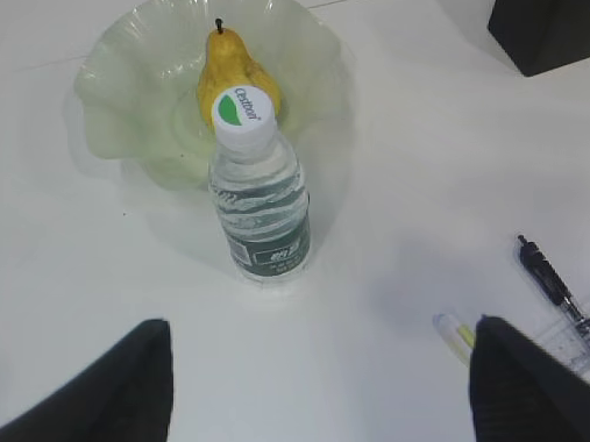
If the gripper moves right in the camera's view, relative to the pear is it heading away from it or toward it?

Away from it

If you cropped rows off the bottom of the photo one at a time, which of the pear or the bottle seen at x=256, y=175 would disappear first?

The bottle

